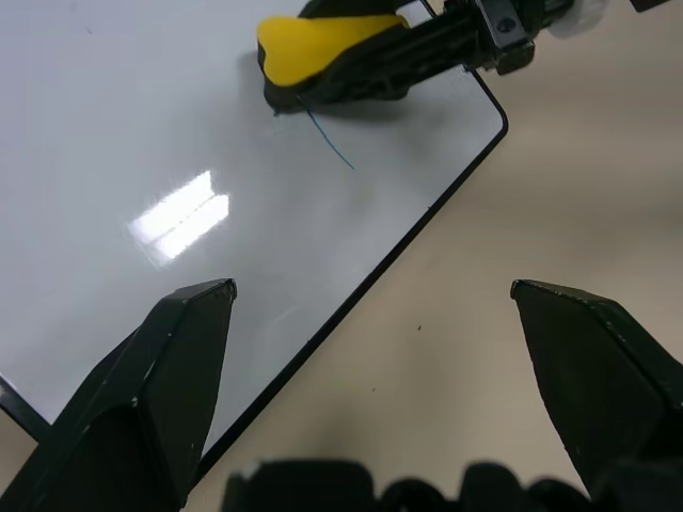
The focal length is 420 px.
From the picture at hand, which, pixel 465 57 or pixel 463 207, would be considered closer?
pixel 465 57

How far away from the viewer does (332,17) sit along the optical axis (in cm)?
17.8

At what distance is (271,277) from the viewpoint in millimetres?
165

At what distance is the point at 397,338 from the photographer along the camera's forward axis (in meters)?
0.176

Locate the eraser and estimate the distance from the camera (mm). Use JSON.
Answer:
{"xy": [321, 44], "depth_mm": 174}

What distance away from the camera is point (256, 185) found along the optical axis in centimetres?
17.3

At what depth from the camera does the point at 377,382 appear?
163 mm

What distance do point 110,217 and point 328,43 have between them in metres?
0.110

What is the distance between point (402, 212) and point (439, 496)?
157 millimetres

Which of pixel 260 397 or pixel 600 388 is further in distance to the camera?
pixel 260 397

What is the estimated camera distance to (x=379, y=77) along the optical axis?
16.4 centimetres

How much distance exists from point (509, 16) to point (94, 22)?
15.0 centimetres

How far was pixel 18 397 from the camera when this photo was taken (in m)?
0.118

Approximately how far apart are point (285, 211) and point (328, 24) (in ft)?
0.269

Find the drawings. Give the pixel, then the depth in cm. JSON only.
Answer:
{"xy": [329, 142], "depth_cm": 19.2}

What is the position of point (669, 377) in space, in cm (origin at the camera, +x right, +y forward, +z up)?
(4.8, 6.1, -1.8)

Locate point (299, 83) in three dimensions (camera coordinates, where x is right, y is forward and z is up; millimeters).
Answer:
(-17, 172, 71)

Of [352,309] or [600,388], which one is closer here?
[600,388]

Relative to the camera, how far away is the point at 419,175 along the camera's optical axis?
0.211m
